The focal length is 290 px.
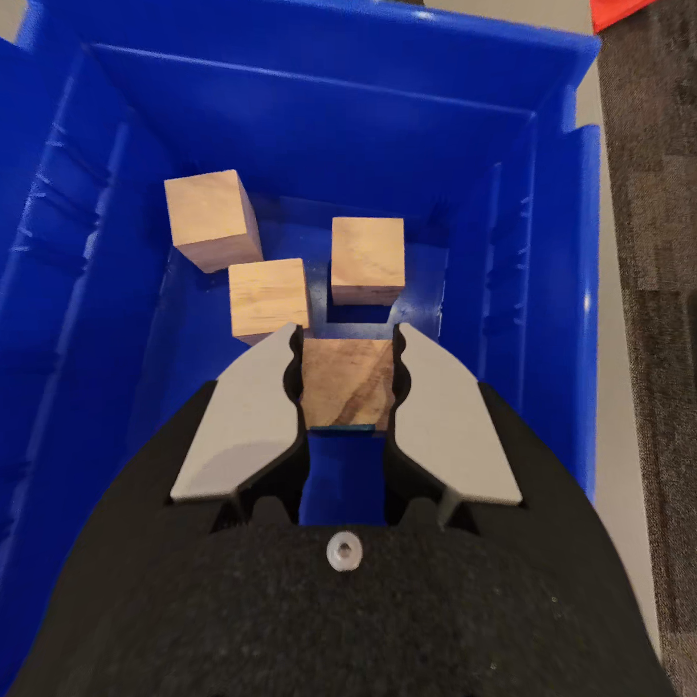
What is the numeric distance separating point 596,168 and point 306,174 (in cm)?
14.3

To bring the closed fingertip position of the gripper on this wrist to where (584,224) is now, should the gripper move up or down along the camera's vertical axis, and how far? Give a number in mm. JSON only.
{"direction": "up", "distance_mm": 31}

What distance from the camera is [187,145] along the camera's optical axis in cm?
17.1

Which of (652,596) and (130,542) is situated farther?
(652,596)

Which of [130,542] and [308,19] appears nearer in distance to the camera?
[130,542]

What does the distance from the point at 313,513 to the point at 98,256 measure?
18.0 centimetres

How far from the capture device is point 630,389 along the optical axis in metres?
0.191

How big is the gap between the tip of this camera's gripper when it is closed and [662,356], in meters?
1.270

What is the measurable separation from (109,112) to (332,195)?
11.8 centimetres

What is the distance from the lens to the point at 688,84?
42.03 inches

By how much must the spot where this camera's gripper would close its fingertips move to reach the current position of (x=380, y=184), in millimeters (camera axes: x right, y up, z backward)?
(20, 91, -35)

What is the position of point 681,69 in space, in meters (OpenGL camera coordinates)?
(1.227, 1.028, -1.076)

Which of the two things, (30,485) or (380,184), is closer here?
(30,485)

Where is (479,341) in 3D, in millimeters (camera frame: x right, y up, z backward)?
(64, 3, -143)

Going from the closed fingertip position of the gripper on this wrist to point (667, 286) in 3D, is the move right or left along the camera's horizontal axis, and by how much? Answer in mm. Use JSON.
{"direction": "right", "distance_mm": 1050}

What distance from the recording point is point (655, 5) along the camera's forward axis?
1.111 metres

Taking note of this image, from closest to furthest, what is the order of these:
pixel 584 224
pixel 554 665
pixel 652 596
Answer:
1. pixel 554 665
2. pixel 584 224
3. pixel 652 596

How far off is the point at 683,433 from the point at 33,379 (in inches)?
55.82

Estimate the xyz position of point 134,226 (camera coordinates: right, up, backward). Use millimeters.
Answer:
(-120, 68, -163)

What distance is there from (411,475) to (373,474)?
0.393 feet

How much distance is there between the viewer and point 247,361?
100 millimetres

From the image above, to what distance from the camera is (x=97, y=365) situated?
0.152 metres

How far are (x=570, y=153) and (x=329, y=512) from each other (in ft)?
0.669

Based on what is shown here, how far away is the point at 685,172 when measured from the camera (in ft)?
3.345

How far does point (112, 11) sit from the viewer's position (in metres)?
0.114

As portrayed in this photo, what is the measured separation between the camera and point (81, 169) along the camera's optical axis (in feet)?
0.434

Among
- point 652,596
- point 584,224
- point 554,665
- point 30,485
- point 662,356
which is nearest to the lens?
point 554,665
